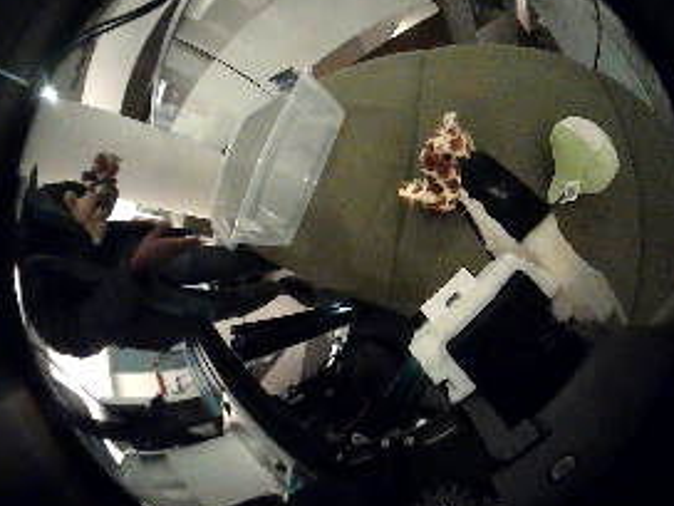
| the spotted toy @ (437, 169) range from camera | 23 cm |
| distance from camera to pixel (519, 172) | 21 cm |
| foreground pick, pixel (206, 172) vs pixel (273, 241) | pixel (273, 241) |
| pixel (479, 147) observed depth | 26 cm |
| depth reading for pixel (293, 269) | 56 cm |
